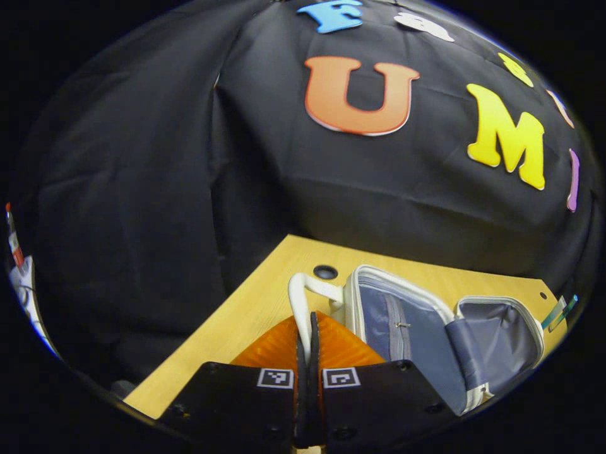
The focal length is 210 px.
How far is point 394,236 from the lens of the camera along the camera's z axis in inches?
19.24

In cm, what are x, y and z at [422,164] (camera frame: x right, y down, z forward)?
(28.8, -17.3, 40.6)

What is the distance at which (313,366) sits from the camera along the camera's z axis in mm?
75

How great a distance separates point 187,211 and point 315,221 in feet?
1.158

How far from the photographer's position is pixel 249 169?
0.519 metres

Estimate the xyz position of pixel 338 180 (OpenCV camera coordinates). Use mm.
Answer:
(85, -129, 475)

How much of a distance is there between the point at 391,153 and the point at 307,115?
0.773ft

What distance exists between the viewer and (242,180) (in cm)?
52.9

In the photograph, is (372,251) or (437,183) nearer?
(437,183)

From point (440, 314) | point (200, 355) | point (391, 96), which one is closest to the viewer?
point (200, 355)

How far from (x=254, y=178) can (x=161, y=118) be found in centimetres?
33.4

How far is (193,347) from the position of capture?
0.561ft

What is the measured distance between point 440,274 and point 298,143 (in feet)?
1.728

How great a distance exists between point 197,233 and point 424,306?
1.863ft

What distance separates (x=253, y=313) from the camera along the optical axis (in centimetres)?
25.2

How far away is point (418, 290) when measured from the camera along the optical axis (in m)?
0.240

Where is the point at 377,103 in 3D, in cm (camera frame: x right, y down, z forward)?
(18.2, -35.2, 38.8)

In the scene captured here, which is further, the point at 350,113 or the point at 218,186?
the point at 218,186

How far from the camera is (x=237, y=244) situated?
59.7 centimetres

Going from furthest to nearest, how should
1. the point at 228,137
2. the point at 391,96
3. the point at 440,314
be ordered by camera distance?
the point at 228,137
the point at 391,96
the point at 440,314

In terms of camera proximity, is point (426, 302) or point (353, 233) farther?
point (353, 233)

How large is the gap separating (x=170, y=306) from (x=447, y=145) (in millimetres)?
963

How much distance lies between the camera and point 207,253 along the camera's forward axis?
557mm
